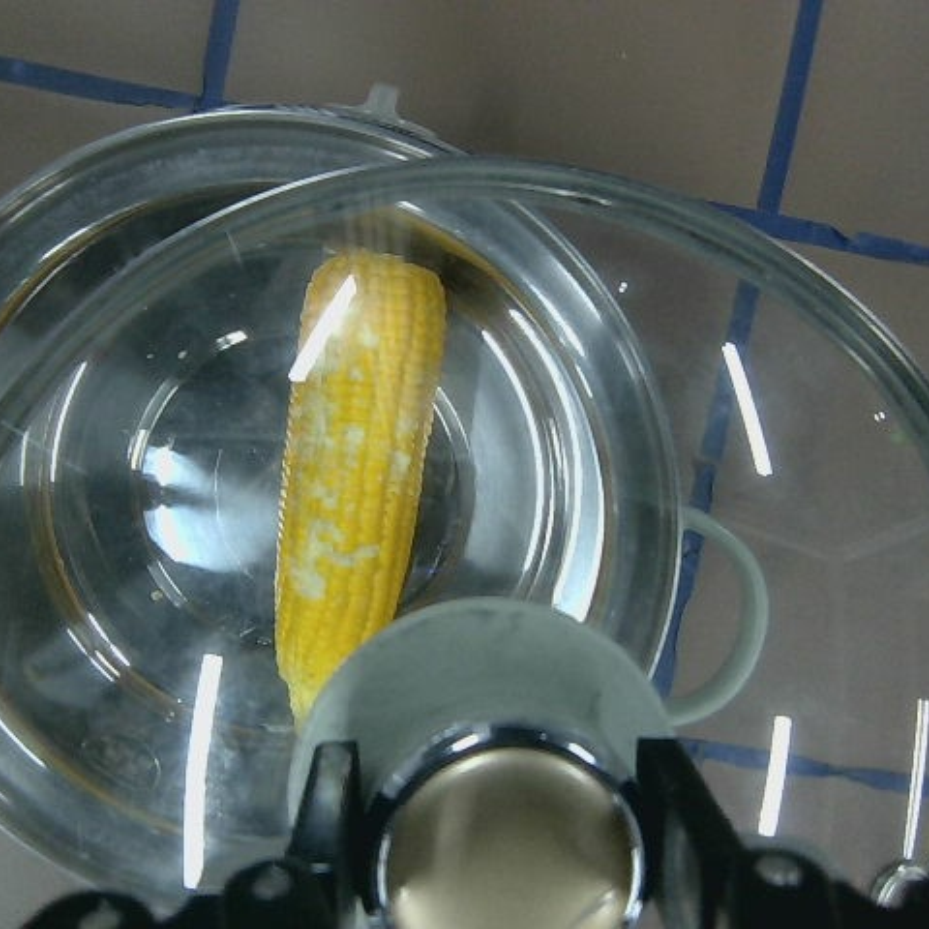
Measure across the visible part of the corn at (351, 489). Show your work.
Actual size ≈ 4.5 cm
Edge pixels: (284, 478), (416, 500)
Size in pixels = √((416 − 284)² + (500 − 478)²) = 134 px
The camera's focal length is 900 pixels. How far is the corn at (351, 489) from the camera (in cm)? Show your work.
Depth = focal length × actual size / size in pixels = 900 × 4.5 / 134 = 30.2 cm
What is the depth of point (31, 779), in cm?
25.7
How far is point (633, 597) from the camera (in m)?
0.28
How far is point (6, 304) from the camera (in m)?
0.26
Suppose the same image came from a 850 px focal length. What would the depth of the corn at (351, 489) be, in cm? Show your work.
Depth = focal length × actual size / size in pixels = 850 × 4.5 / 134 = 28.5 cm
